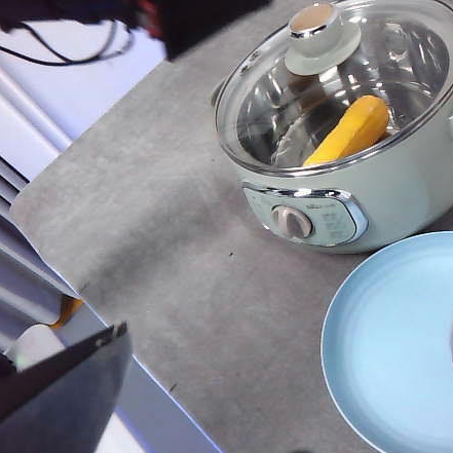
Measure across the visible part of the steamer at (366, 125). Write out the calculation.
Actual size: about 26.1 cm
Endpoints: (275, 30), (447, 209)
Size in pixels = sqrt((447 - 275)^2 + (209 - 30)^2) = 248 px
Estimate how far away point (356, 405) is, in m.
0.379
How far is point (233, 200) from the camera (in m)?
0.594
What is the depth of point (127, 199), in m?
0.677
